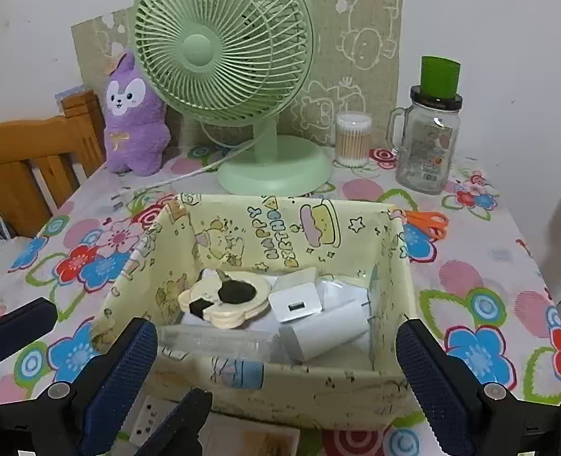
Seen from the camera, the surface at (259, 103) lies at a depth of 33.7 centimetres.
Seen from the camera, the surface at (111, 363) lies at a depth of 8.0 centimetres.
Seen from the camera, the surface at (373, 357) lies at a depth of 23.4 centimetres.
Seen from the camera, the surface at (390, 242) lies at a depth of 23.8 centimetres.
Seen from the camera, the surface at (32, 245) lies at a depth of 39.2 centimetres.
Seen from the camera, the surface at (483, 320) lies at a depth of 26.6 centimetres.
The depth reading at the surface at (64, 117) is 54.6 centimetres.
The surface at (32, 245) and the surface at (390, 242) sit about 48.5 centimetres from each other.
